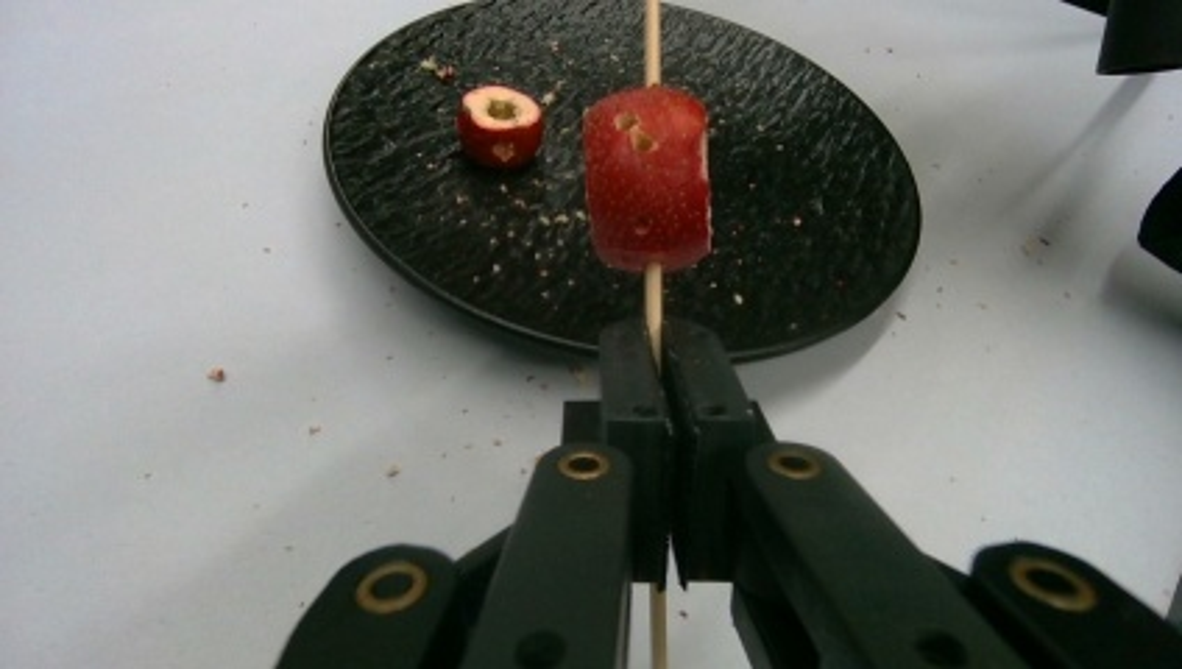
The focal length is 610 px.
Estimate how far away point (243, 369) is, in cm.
16.4
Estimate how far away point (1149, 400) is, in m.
0.198
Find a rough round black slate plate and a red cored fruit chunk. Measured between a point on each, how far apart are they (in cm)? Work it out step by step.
Rough round black slate plate: at (478, 229), depth ≈ 18.8 cm
Red cored fruit chunk: at (645, 121), depth ≈ 7.9 cm
Offset in the image plane ≈ 4.3 cm
Depth offset = 18.8 − 7.9 = 10.9 cm
Distance = √(offset in the image plane² + depth offset²) = √(4.3² + 10.9²) = 11.7 cm
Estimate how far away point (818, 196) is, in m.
0.222
